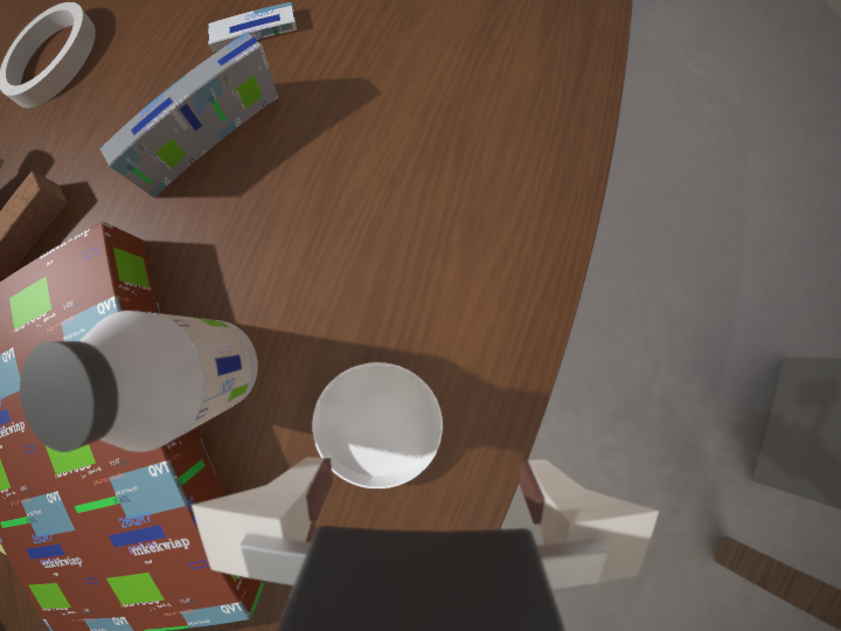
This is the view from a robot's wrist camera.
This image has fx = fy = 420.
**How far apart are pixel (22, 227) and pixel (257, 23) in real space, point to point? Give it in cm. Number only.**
21

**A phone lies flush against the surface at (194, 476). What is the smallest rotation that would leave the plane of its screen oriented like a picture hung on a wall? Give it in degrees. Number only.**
0

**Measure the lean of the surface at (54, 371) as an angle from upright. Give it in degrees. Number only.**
90

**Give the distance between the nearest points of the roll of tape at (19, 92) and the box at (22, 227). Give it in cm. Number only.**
9

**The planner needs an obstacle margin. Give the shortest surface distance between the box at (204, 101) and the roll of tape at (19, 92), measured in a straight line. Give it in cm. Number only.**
14

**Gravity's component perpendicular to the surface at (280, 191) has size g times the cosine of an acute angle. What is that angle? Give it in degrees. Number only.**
0

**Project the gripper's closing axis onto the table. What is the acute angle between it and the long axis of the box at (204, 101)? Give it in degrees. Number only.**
41

